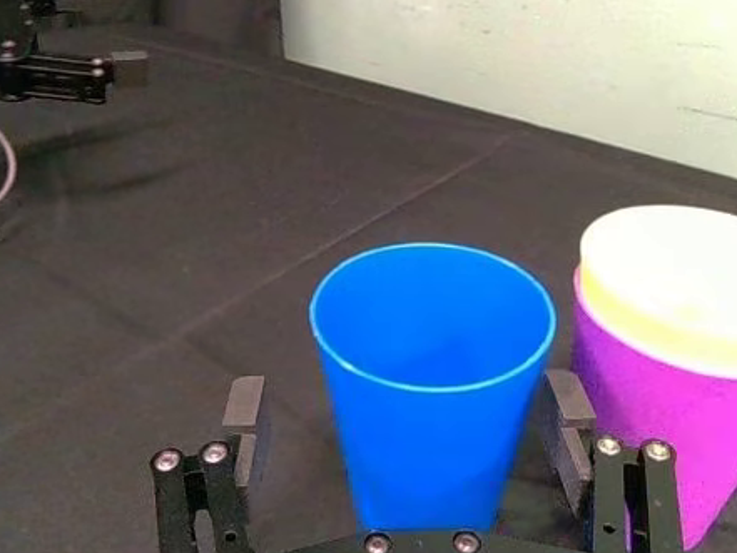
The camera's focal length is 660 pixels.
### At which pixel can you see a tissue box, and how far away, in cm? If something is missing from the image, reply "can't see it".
can't see it

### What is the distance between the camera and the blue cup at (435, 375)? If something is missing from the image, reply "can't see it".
The blue cup at (435, 375) is at a depth of 22.1 cm.

